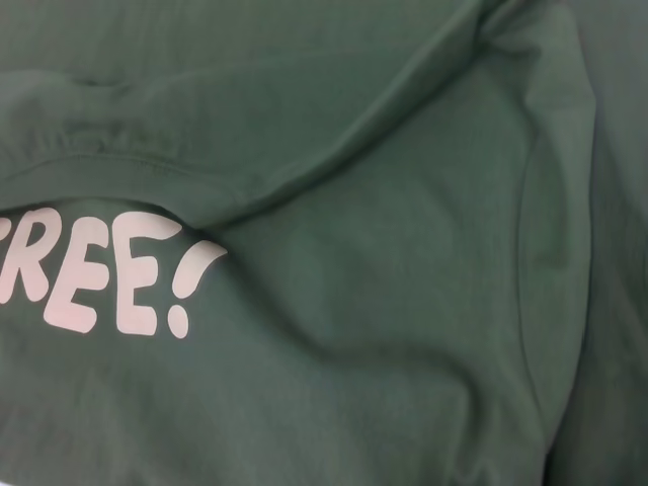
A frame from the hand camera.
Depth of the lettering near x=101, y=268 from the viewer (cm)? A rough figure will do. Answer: 30cm
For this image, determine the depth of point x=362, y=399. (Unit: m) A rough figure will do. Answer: 0.22m
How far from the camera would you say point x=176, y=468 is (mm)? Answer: 243mm
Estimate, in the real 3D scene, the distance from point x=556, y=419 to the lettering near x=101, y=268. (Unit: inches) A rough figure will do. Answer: 8in
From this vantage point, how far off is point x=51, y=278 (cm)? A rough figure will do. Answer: 30cm
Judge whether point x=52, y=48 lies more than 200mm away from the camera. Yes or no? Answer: yes
